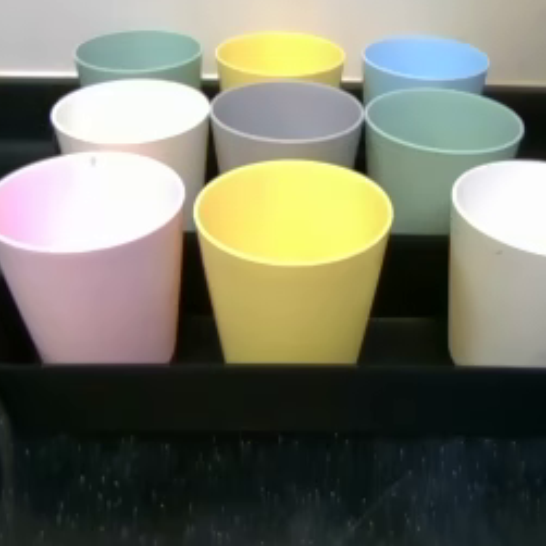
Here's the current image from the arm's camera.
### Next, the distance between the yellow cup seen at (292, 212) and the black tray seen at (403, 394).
around 3.5 inches

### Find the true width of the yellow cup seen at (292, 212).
around 2.6 inches

